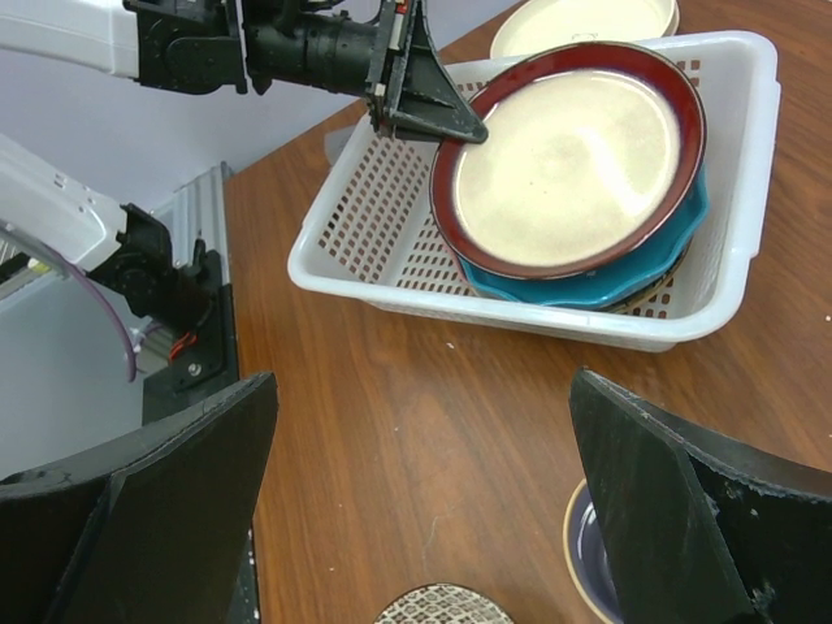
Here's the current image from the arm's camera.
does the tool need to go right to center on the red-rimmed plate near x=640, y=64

Yes

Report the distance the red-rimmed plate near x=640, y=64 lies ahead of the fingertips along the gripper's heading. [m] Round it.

0.29 m

